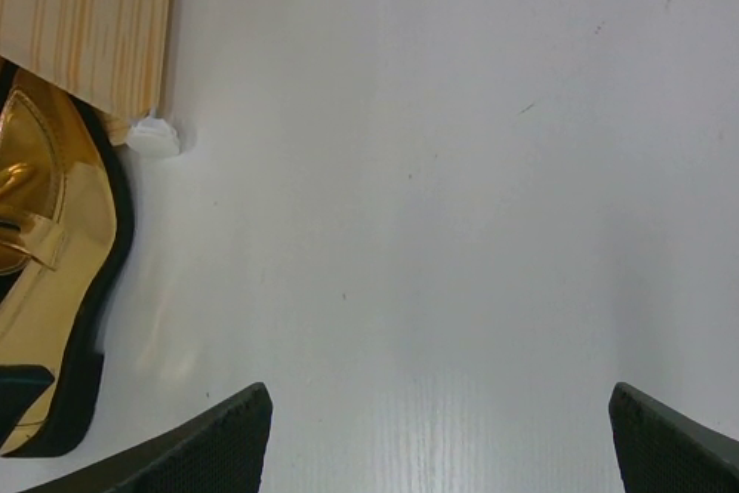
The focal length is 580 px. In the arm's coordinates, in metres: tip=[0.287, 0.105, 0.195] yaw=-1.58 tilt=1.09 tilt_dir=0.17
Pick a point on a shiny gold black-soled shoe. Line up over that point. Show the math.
Shiny gold black-soled shoe: at (54, 216)
Where the gripper would land: (548, 413)
Error right in the image: about -0.317 m
Error up in the image: about 0.134 m
Image right, in the arm's axes = (cos(yaw), sin(yaw)) = (cos(-1.58), sin(-1.58)) = (-0.009, -1.000)
Image up, in the arm's axes = (-sin(yaw), cos(yaw)) = (1.000, -0.009)
Move = error right * image right + error up * image up = -0.317 * (-0.009, -1.000) + 0.134 * (1.000, -0.009) = (0.137, 0.316) m
Goal = tip + move = (0.287, 0.105) + (0.137, 0.316) = (0.424, 0.421) m
Length of the move = sqrt(0.137^2 + 0.316^2) = 0.344 m
Lined up before moving (within 0.02 m)? 0.344 >= 0.02, so no
